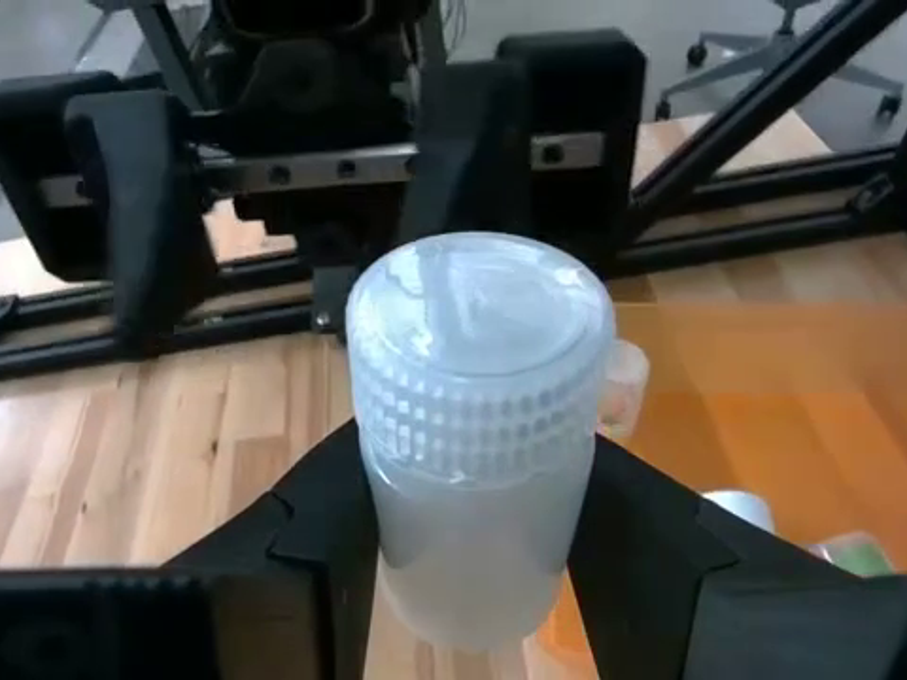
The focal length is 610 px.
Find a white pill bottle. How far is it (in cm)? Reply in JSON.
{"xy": [471, 444], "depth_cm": 7.1}
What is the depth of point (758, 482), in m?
0.33
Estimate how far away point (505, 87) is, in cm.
14.7
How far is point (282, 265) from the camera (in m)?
0.48
